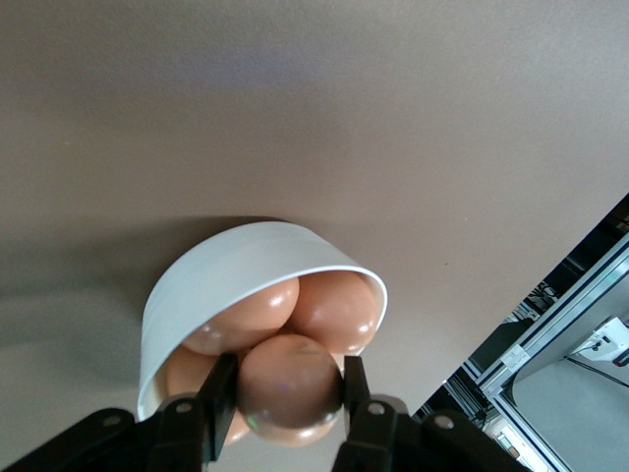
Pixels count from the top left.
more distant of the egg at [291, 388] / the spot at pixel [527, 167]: The spot at pixel [527, 167]
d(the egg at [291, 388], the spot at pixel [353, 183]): 4 in
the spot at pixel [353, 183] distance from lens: 7 in
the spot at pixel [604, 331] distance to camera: 56 in
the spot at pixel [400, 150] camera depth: 8 in
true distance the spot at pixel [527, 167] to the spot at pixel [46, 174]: 11 in
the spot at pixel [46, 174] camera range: 5 in
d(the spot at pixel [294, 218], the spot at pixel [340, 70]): 3 in
